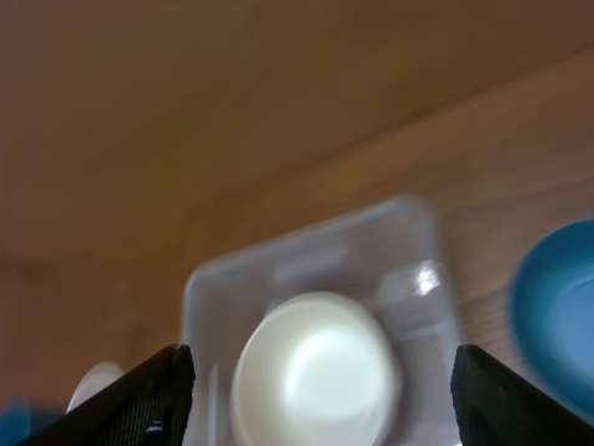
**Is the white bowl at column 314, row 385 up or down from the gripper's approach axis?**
Shift down.

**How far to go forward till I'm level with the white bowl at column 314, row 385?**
Around 9.8 inches to go.

